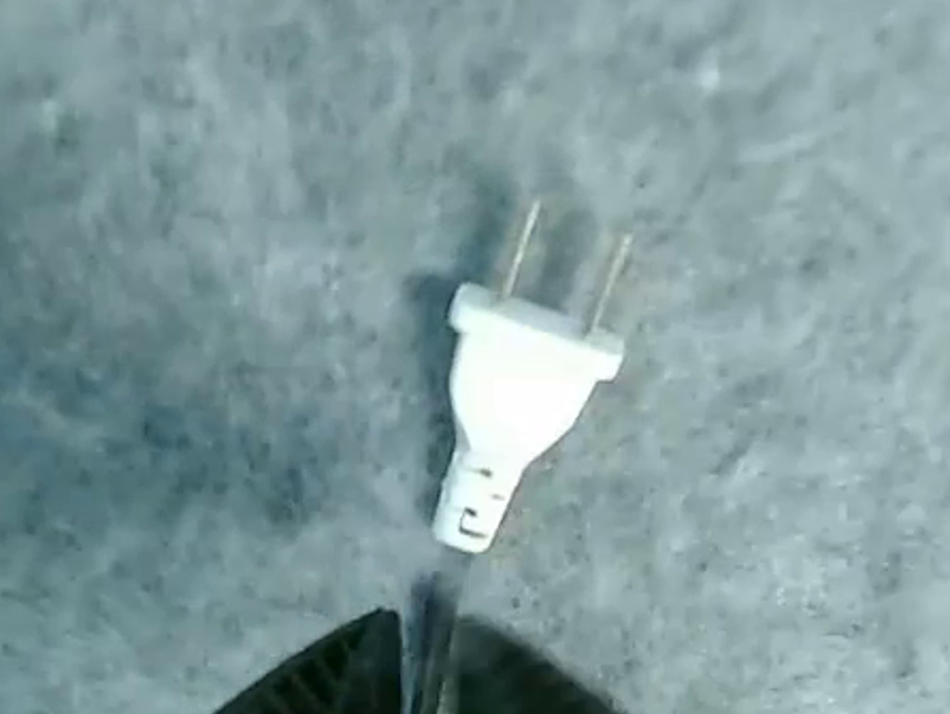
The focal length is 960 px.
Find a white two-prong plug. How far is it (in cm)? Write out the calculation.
Location: (527, 371)
Edge pixels: (451, 373), (596, 385)
Span in pixels = sqrt((596 - 451)^2 + (385 - 373)^2) = 145 px
True span: about 2.0 cm
Distance = focal length * true span / span in pixels = 960 * 2.0 / 145 = 13.2 cm
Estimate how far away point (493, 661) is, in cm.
12.0
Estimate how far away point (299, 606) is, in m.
0.16
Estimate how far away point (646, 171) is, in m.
0.13
